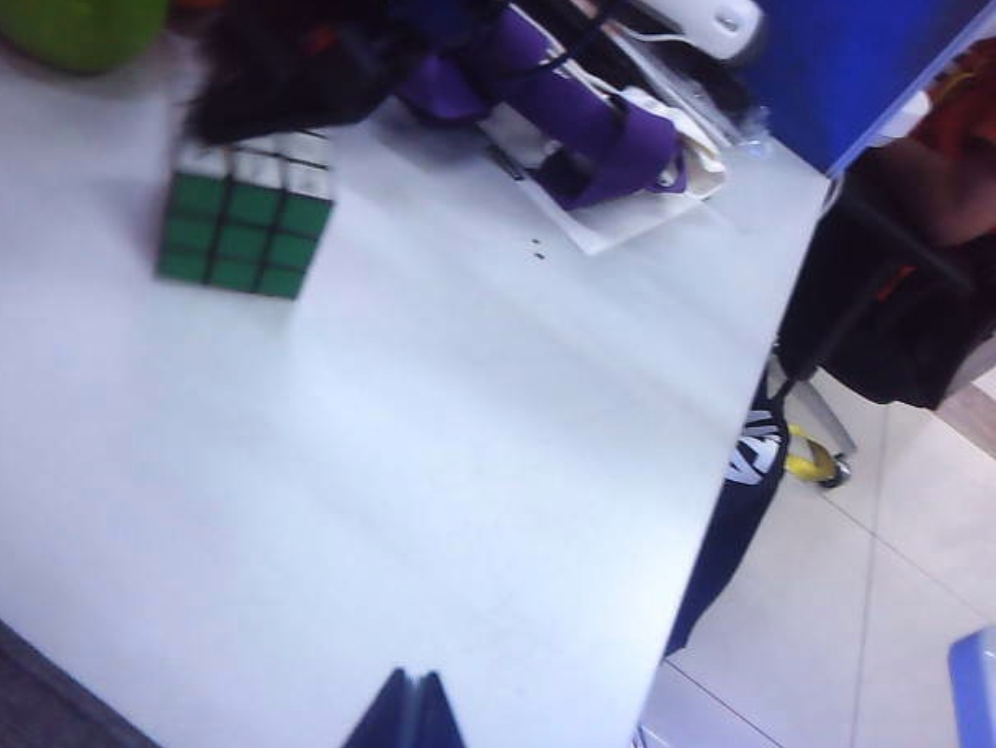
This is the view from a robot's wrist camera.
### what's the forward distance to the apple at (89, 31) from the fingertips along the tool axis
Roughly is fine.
Around 28 centimeters.

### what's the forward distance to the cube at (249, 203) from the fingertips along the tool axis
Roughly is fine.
Around 20 centimeters.

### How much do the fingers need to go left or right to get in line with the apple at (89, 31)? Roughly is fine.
Left 16 centimeters.

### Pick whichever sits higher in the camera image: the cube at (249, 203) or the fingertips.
The cube at (249, 203).

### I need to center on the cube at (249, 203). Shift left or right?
Left.

